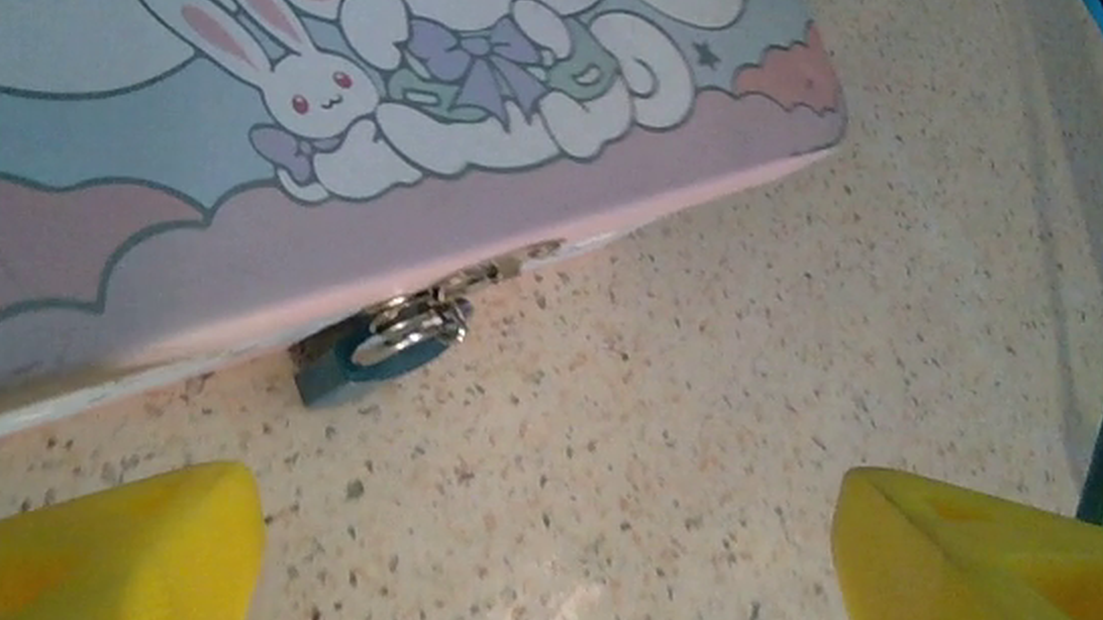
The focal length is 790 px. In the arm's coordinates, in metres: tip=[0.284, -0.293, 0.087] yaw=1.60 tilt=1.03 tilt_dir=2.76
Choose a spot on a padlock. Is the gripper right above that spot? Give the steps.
Padlock: pixel (374, 348)
Spot straight below the gripper: (333, 533)
Error right in the picture ≈ -0.009 m, ignoring height (the point only appears right of the landing spot because of the viewpoint)
Error up in the picture ≈ 0.026 m
Picture right, in the arm's axes = (cos(yaw), sin(yaw)) = (cos(1.60), sin(1.60)) = (-0.029, 1.000)
Picture up, in the arm's axes = (-sin(yaw), cos(yaw)) = (-1.000, -0.029)
Move = error right · picture right + error up · picture up = -0.009 · (-0.029, 1.000) + 0.026 · (-1.000, -0.029) = (-0.026, -0.010) m
Target = tip + move = (0.284, -0.293) + (-0.026, -0.010) = (0.258, -0.303) m
Distance to move = √((-0.026)² + (-0.010)²) = 0.028 m
Lined up (within 0.02 m)? 0.028 ≥ 0.02, so no
